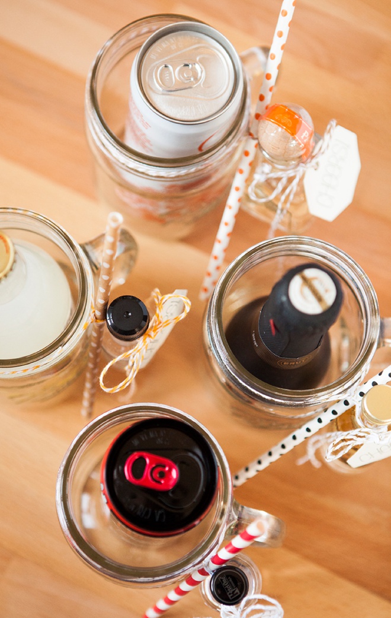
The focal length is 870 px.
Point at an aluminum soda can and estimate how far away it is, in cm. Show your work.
Position in the image: (183, 91)
Opposite edges: (156, 156), (209, 26)
Size in the image = √((209 - 156)² + (156 - 26)²) = 140 px
Real size ≈ 7.2 cm
Distance from the camera = focal length · real size / size in the image = 870 · 7.2 / 140 = 44.7 cm
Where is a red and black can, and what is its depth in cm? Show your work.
Position in the image: (160, 476)
Opposite edges: (151, 534), (169, 418)
Size in the image = √((169 - 151)² + (534 - 418)²) = 117 px
Real size ≈ 5.4 cm
Distance from the camera = focal length · real size / size in the image = 870 · 5.4 / 117 = 40.2 cm
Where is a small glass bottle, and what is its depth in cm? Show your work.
Position in the image: (278, 165)
Opposite edges: (275, 225), (287, 103)
Size in the image = √((287 - 275)² + (225 - 103)²) = 123 px
Real size ≈ 6.8 cm
Distance from the camera = focal length · real size / size in the image = 870 · 6.8 / 123 = 48.1 cm
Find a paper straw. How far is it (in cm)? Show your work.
Position in the image: (101, 309)
Opposite edges: (86, 414), (114, 212)
Size in the image = √((114 - 86)² + (414 - 212)²) = 204 px
Real size ≈ 9.8 cm
Distance from the camera = focal length · real size / size in the image = 870 · 9.8 / 204 = 41.8 cm
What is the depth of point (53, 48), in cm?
54.0
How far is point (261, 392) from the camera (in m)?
0.440
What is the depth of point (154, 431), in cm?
41.2
